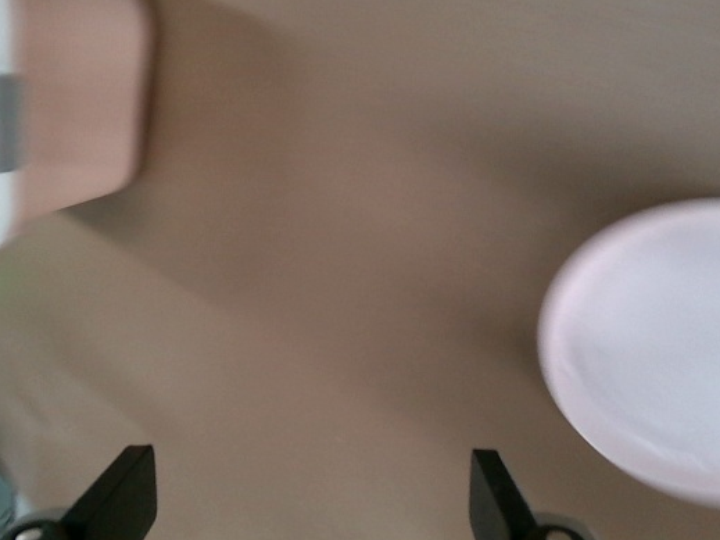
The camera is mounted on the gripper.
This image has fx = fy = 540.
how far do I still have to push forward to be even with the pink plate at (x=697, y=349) Approx. 0.154 m.
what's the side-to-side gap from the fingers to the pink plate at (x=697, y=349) 0.219 m right.
